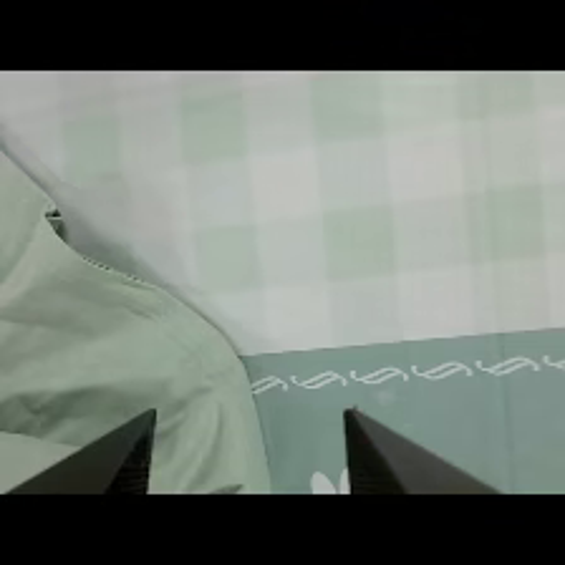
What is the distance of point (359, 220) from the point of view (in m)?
0.34

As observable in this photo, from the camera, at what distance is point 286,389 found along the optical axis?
1.142 ft

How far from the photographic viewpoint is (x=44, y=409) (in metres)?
0.38

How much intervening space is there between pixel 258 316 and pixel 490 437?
149 millimetres

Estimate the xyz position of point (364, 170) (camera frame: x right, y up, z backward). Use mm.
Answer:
(69, 84, -333)

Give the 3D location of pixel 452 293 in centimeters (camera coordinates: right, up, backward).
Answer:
(11.7, 1.2, -32.7)

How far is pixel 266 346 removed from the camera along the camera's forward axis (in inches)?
13.76

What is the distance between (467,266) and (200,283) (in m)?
0.16

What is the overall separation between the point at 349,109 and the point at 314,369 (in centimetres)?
15.2

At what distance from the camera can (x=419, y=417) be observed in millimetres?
333

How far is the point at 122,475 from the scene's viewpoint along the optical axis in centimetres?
15.6

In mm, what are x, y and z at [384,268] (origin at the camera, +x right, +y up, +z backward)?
(80, 27, -334)

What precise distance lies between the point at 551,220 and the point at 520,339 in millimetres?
66

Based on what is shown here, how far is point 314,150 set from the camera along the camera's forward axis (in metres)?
0.34

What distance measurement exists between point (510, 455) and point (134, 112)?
299 mm

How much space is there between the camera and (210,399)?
0.33 m

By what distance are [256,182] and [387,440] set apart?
8.48 inches

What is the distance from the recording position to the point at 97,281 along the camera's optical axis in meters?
0.37
